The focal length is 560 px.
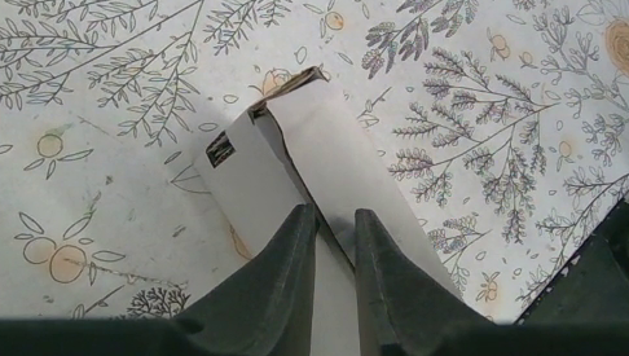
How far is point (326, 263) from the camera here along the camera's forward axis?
159 millimetres

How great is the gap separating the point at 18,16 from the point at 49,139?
4.7 cm

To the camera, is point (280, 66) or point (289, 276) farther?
point (280, 66)

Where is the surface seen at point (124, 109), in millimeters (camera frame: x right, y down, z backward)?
(-72, -26, -214)

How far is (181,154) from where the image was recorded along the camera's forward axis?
0.22m

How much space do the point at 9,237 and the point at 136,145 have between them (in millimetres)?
52

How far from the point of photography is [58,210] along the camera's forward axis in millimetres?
200

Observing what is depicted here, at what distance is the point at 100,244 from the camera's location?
0.20m

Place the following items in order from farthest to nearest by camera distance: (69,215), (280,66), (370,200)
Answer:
(280,66) > (69,215) > (370,200)

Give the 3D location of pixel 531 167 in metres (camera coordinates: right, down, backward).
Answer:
(0.116, -0.006, -0.290)

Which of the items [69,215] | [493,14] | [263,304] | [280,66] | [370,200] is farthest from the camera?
[493,14]

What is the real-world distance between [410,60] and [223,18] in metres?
0.09

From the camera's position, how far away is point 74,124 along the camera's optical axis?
206 millimetres

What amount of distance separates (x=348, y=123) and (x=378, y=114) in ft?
0.34

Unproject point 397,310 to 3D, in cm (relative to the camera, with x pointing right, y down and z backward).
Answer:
(1.2, 1.9, -8.2)

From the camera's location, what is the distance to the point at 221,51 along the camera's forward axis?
0.23 meters

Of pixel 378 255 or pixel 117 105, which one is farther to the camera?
pixel 117 105

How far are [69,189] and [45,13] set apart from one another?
0.07 metres

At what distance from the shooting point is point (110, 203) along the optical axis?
0.679ft

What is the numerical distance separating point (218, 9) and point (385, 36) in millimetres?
82

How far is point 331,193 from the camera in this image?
15.4 cm

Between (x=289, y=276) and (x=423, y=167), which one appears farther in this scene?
(x=423, y=167)

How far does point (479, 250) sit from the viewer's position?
0.27 metres
